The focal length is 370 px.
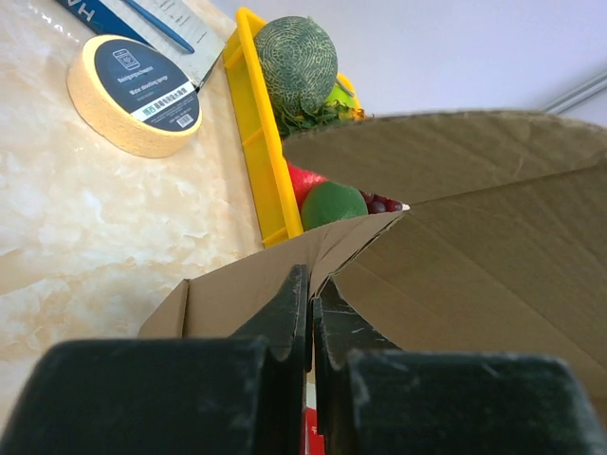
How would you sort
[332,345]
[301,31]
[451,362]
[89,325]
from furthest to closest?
[301,31], [89,325], [332,345], [451,362]

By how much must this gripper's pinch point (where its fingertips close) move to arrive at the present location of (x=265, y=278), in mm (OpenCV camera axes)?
(-21, 4, 25)

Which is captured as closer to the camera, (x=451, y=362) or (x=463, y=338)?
(x=451, y=362)

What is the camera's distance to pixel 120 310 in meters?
0.263

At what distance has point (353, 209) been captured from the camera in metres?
0.348

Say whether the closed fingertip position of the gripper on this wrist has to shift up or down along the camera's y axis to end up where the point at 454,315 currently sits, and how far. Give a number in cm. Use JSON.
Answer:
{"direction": "down", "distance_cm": 2.0}

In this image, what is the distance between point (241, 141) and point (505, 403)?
0.446m

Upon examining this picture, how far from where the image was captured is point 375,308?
0.552 ft

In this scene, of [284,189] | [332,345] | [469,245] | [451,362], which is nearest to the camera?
[451,362]

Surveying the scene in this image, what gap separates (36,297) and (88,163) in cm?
11.4

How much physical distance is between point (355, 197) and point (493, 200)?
0.244 metres

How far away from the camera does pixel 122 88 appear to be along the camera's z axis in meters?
0.299

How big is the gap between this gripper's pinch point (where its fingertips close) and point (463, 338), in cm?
8.6

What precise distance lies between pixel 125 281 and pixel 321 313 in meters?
0.228

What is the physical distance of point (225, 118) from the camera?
446mm

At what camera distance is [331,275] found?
12.4 cm

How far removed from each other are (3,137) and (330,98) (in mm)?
412

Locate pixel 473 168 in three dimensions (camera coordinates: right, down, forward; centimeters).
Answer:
(4.2, -1.5, 9.3)

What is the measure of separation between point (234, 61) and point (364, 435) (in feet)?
1.667

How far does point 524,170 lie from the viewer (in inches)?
3.68

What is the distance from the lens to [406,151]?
0.296 ft

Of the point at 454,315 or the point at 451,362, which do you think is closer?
the point at 451,362

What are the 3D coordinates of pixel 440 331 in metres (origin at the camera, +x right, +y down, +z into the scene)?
(0.063, 0.049, 0.176)

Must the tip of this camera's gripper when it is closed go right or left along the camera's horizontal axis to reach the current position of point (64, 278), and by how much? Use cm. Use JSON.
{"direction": "left", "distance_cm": 16.4}

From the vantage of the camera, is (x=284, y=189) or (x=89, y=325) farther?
(x=284, y=189)

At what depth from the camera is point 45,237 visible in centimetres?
24.7

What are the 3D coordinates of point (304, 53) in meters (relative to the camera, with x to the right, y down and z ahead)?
(-0.004, -0.206, 0.436)
